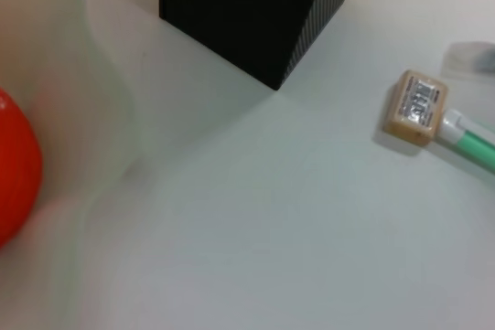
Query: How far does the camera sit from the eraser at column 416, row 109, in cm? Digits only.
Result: 27
